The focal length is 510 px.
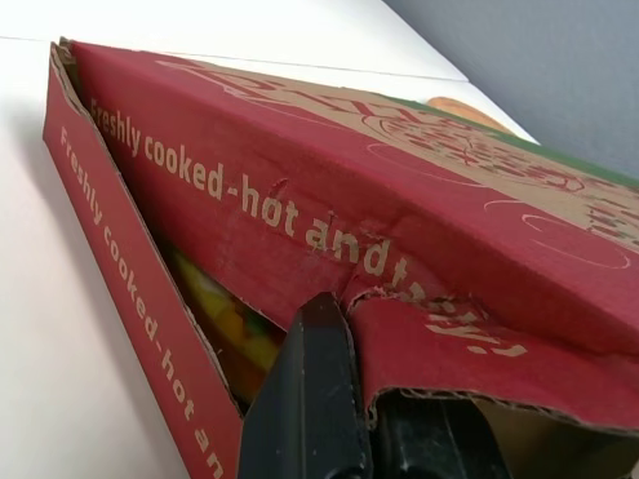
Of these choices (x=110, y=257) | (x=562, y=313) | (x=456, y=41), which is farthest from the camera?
(x=456, y=41)

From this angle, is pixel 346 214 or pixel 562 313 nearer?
pixel 562 313

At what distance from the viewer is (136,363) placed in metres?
0.153

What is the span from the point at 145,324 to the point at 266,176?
0.209ft

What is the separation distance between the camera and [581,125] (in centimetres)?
61.7

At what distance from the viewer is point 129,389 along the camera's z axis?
14.6 cm

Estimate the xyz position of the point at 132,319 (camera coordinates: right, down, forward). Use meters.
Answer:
(-0.058, 0.025, 0.154)

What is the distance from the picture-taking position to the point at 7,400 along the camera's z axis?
0.415 feet

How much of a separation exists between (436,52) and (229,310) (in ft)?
2.079

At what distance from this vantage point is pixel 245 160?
0.116 metres

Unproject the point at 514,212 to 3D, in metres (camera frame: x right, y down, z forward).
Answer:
(0.039, -0.005, 0.103)

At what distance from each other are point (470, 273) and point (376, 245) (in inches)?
0.80

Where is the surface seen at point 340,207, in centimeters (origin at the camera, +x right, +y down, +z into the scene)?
(0.4, -0.6, 9.9)

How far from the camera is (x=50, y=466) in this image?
121mm

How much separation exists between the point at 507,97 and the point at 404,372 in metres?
0.663

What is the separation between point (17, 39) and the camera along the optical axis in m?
0.241

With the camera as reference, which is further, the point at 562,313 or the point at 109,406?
the point at 109,406

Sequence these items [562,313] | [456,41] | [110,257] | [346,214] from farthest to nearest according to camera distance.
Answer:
[456,41]
[110,257]
[346,214]
[562,313]

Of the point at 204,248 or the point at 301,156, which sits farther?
the point at 204,248

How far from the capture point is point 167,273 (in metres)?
0.129

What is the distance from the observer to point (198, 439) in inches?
5.02

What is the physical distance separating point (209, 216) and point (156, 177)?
0.094 feet

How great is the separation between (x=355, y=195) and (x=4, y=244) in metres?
0.125
